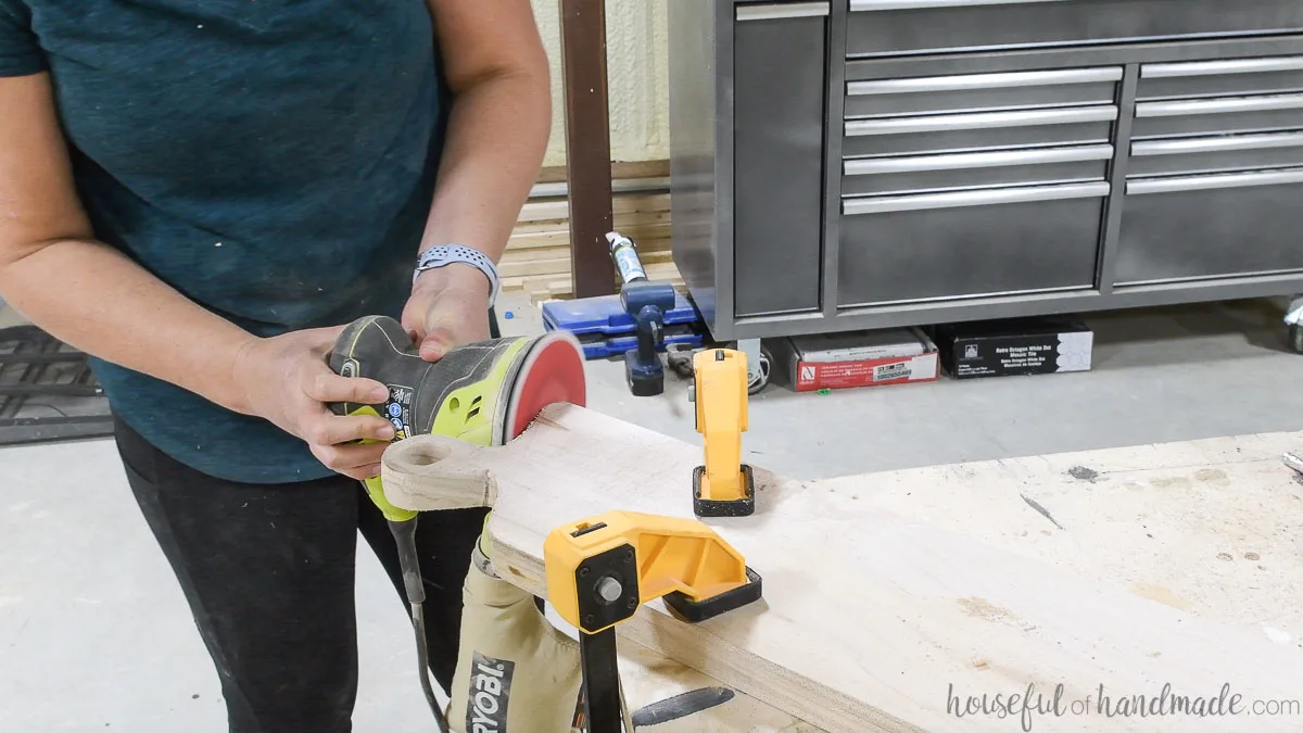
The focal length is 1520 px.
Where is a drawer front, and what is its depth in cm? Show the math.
Location: (978, 91)
Edge pixels: (846, 97), (1116, 86)
Apparent size = √((1116 - 846)² + (97 - 86)²) = 270 px
Actual size ≈ 49.3 cm
Depth = focal length · actual size / apparent size = 1520 · 49.3 / 270 = 277.5 cm
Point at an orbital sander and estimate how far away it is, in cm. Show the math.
Location: (475, 417)
Edge pixels: (451, 351), (463, 711)
Apparent size = √((463 - 451)² + (711 - 351)²) = 360 px
Actual size ≈ 35.4 cm
Depth = focal length · actual size / apparent size = 1520 · 35.4 / 360 = 149.5 cm
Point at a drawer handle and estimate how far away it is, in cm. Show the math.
Location: (978, 121)
Edge pixels: (846, 128), (1116, 112)
Apparent size = √((1116 - 846)² + (128 - 112)²) = 270 px
Actual size ≈ 49.6 cm
Depth = focal length · actual size / apparent size = 1520 · 49.6 / 270 = 279.2 cm
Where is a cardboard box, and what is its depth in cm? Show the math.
Location: (859, 358)
Edge pixels: (775, 358), (936, 355)
Apparent size = √((936 - 775)² + (358 - 355)²) = 161 px
Actual size ≈ 31.2 cm
Depth = focal length · actual size / apparent size = 1520 · 31.2 / 161 = 294.6 cm
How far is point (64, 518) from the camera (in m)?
2.58
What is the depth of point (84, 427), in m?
2.84
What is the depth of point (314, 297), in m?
1.58
